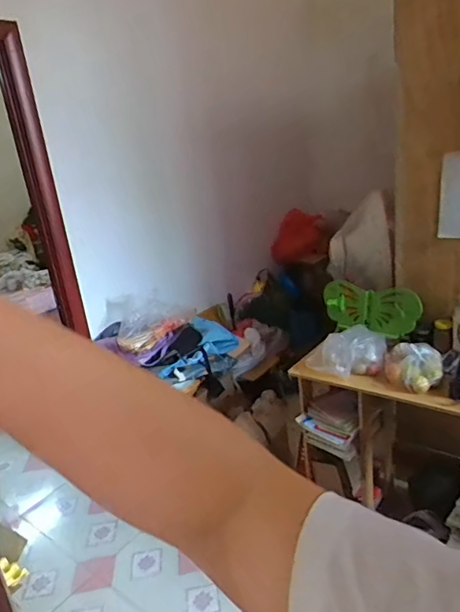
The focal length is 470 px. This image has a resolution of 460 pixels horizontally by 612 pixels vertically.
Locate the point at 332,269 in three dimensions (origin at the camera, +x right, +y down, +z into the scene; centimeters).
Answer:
(53.4, -19.0, 243.1)

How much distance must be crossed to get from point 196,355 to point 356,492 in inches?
36.04

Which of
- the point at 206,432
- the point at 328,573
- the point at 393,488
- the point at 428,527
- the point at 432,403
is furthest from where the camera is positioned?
the point at 393,488

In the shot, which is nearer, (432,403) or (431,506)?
(432,403)

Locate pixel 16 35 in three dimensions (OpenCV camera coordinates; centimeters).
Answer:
(-90.9, -115.4, 199.0)

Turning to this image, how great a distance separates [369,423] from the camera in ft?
6.378

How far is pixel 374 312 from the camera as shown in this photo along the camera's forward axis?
6.223 ft

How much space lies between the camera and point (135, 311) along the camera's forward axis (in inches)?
94.76

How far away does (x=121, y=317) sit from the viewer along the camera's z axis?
2.393 metres

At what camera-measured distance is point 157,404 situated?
248 mm

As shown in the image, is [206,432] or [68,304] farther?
[68,304]

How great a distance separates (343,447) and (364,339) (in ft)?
1.341

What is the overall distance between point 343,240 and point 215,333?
31.55 inches

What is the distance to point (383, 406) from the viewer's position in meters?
1.841

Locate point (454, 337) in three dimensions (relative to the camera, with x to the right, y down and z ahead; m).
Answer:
(0.814, 0.113, 1.701)

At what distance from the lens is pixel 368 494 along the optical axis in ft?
5.990

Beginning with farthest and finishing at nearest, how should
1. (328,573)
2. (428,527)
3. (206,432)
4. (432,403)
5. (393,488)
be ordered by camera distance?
(393,488) → (428,527) → (432,403) → (206,432) → (328,573)

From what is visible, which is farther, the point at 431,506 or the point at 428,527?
the point at 431,506

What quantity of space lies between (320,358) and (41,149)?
5.046 feet

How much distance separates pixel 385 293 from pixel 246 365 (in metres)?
1.213

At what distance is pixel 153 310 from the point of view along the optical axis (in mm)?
2428

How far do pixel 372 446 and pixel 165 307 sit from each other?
1199 millimetres

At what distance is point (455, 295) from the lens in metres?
1.730
